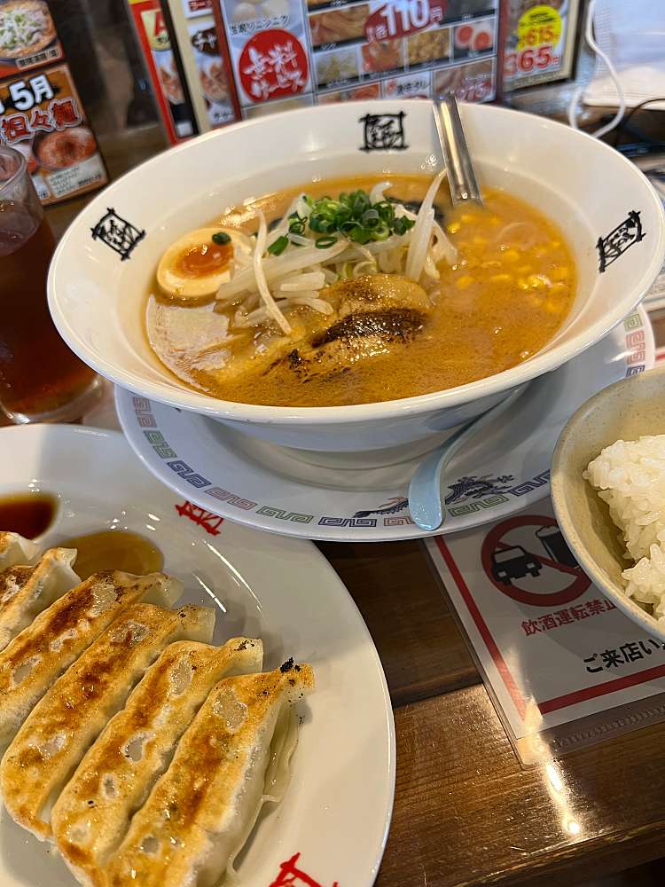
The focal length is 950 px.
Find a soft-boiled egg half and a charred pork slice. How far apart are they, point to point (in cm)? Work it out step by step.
Soft-boiled egg half: pixel (199, 262), depth ≈ 42.7 cm
Charred pork slice: pixel (363, 324), depth ≈ 38.7 cm
Offset in the image plane ≈ 7.9 cm
Depth offset = 42.7 − 38.7 = 4.0 cm
Straight-line distance = √(offset in the image plane² + depth offset²) = √(7.9² + 4.0²) = 8.9 cm
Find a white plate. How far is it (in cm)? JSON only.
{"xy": [382, 490], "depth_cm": 33.9}
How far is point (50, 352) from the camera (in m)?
0.419
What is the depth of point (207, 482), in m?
0.340
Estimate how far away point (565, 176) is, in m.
0.399
